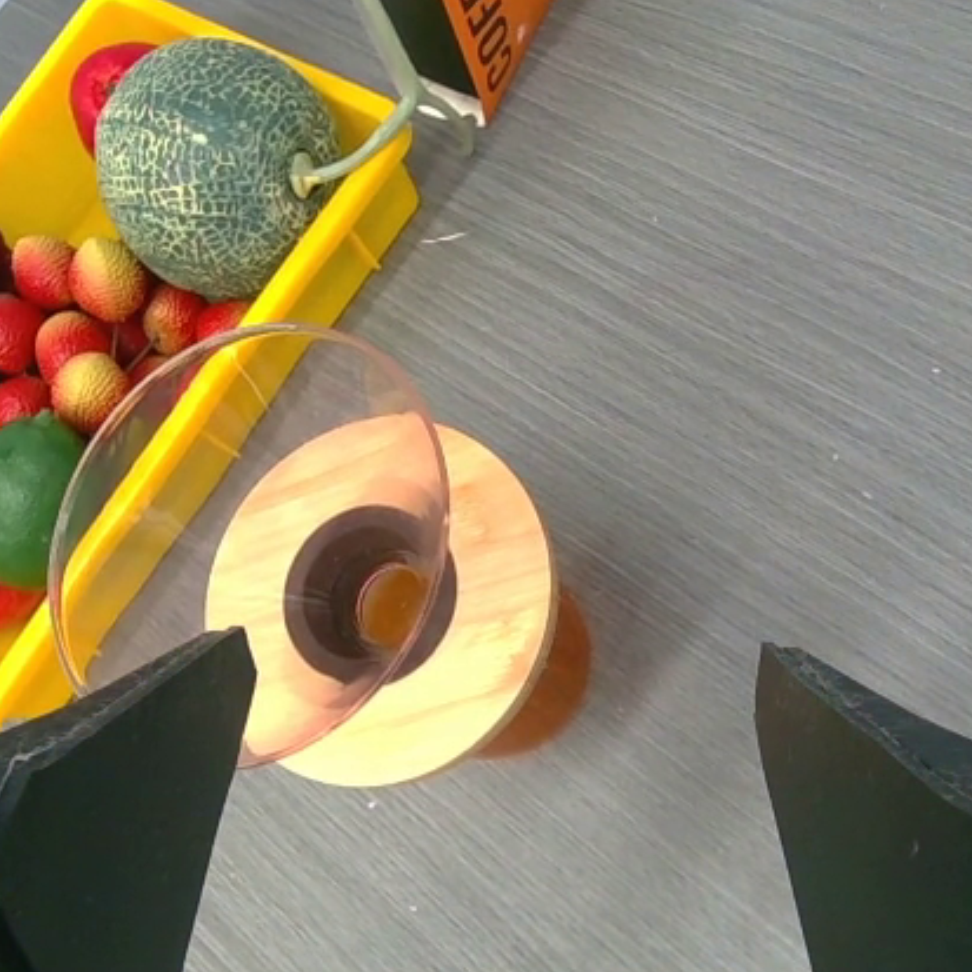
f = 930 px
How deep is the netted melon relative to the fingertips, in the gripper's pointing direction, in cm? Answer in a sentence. The forward distance from the fingertips along the gripper's axis to the netted melon is 32.0 cm.
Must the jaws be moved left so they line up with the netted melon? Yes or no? yes
